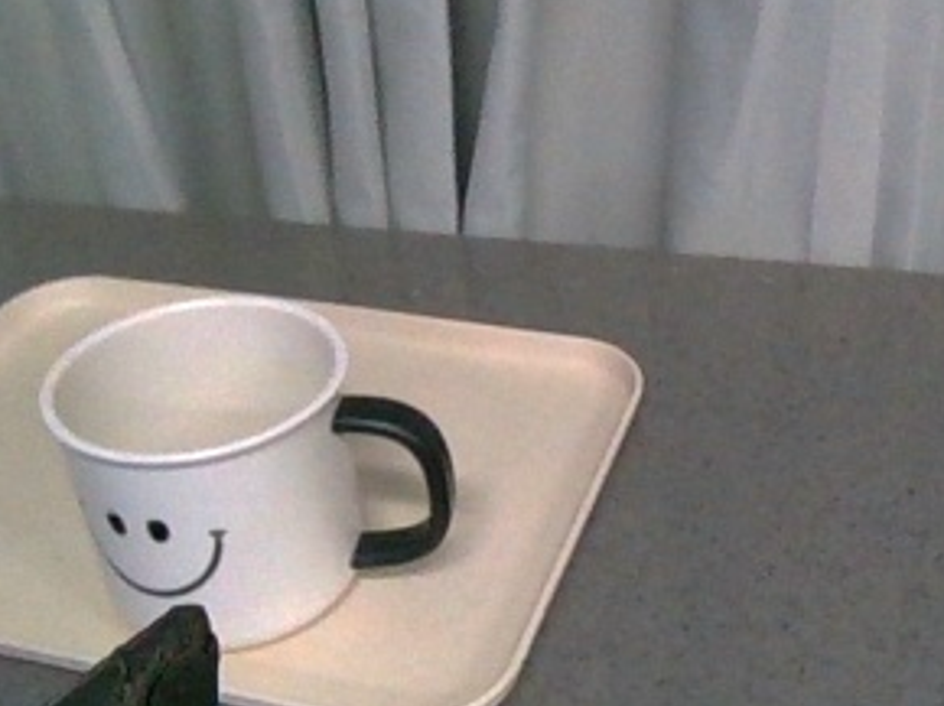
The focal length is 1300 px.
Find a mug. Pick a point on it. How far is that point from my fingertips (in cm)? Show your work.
Where the fingertips would meet: at (750, 651), depth ≈ 10.0 cm
Mug: at (203, 418), depth ≈ 47.2 cm
Forward = object depth - fingertip depth = 47.2 - 10.0 = 37.2 cm
Right of the fingertips ≈ -17.0 cm
Down from the fingertips ≈ -0.1 cm
Total distance = √(forward² + right² + down²) = √(37.2² + (-17.0)² + (-0.1)²) = 40.9 cm
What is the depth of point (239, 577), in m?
0.411
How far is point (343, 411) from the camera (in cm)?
41.7
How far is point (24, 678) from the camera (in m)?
0.425
